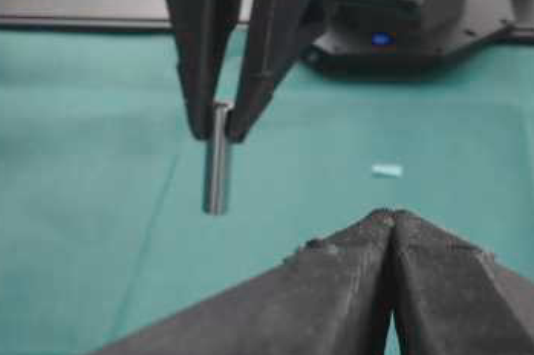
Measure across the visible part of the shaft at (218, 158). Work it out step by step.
Physical size: about 4.1 cm
Opposite edges: (215, 215), (221, 102)
Size in pixels = sqrt((221 - 215)^2 + (215 - 102)^2) = 113 px
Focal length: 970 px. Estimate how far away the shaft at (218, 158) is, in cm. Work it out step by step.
Distance from the camera = focal length * physical size / size in pixels = 970 * 4.1 / 113 = 35.2 cm
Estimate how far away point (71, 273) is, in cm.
52.7
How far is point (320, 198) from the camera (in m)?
0.591
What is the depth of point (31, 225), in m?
0.556
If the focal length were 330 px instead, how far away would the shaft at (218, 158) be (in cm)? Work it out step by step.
Distance from the camera = focal length * physical size / size in pixels = 330 * 4.1 / 113 = 12.0 cm
